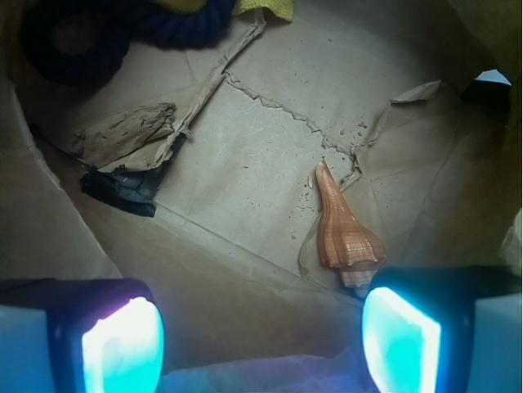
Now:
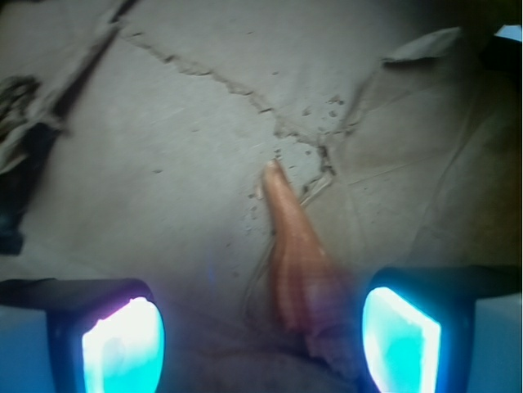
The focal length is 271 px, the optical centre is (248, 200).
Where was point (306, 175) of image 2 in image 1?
[342, 173]
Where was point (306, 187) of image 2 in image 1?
[342, 180]
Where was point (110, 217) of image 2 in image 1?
[214, 195]
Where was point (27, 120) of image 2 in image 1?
[175, 131]
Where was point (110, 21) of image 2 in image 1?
[222, 73]
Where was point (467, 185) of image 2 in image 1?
[451, 182]
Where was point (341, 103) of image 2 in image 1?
[365, 127]
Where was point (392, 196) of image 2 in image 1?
[400, 188]
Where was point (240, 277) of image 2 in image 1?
[297, 239]
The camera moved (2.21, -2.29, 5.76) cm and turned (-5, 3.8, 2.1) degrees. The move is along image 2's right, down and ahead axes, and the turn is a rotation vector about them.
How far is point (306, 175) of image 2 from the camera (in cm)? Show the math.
In image 1: (342, 173)
Lens distortion: small
Corrected for the turn = (342, 173) rotated by (5, -3.8, -2.1) degrees = (322, 147)
Shift in y = 147 - 175 = -28 px
Pixels from centre = 147 - 200 = -53 px
Depth = (focal length * move down - pixels from centre * move ahead) / shift = (271 * (-2.29) - (-53) * 5.76) / (-28) = (-620.59 - (-305.28)) / (-28) = -315.31 / (-28) = 11.3 cm
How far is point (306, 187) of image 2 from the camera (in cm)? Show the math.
In image 1: (342, 180)
Lens distortion: small
Corrected for the turn = (342, 180) rotated by (5, -3.8, -2.1) degrees = (322, 154)
Shift in y = 154 - 187 = -33 px
Pixels from centre = 154 - 200 = -46 px
Depth = (focal length * move down - pixels from centre * move ahead) / shift = (271 * (-2.29) - (-46) * 5.76) / (-33) = (-620.59 - (-264.96)) / (-33) = -355.63 / (-33) = 10.8 cm
